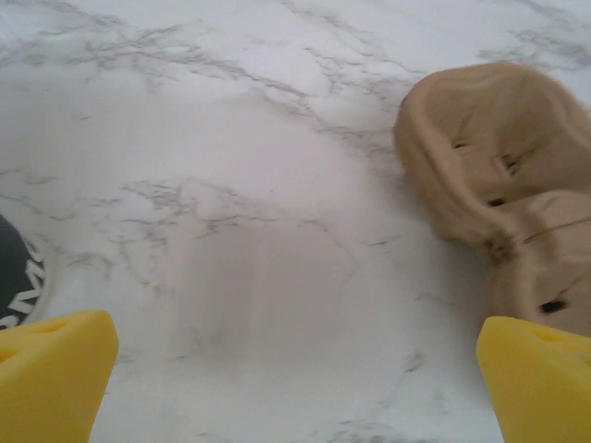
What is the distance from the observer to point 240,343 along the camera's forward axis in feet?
0.636

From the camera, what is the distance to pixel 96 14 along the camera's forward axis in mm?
300

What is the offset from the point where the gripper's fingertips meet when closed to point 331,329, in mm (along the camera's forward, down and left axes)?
(106, 31, -20)

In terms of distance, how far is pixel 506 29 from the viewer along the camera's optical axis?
339 mm

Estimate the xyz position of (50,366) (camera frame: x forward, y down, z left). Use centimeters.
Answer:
(7.2, 2.9, 4.9)

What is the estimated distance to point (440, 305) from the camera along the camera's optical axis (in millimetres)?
213

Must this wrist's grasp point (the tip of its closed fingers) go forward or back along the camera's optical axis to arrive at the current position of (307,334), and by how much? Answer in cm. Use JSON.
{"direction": "forward", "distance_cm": 10.4}

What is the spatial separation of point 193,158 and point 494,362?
8.25 inches

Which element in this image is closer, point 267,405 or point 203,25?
point 267,405

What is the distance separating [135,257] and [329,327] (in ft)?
0.389

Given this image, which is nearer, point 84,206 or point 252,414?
point 252,414

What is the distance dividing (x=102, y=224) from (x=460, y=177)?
7.98 inches

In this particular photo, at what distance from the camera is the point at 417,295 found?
0.702ft

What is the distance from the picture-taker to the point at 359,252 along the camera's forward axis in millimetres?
223

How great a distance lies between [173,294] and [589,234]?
8.30 inches

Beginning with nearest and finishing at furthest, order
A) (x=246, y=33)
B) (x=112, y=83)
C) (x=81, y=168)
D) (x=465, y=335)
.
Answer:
1. (x=465, y=335)
2. (x=81, y=168)
3. (x=112, y=83)
4. (x=246, y=33)

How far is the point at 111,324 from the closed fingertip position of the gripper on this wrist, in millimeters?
49

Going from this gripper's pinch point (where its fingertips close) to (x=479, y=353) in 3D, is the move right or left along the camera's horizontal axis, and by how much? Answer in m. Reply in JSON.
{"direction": "right", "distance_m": 0.049}

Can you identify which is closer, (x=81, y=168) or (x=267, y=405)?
(x=267, y=405)

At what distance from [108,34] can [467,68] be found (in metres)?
0.272

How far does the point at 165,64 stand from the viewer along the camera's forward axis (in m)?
0.281

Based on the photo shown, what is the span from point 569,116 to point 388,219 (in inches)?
4.54

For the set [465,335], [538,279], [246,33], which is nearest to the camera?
[538,279]

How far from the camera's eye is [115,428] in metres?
0.171

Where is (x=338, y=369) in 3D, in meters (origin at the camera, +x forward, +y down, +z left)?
(0.192, 0.080, -0.024)

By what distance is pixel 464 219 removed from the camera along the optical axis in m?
0.177

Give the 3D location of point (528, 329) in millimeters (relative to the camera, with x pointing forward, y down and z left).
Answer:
(82, 25, -54)
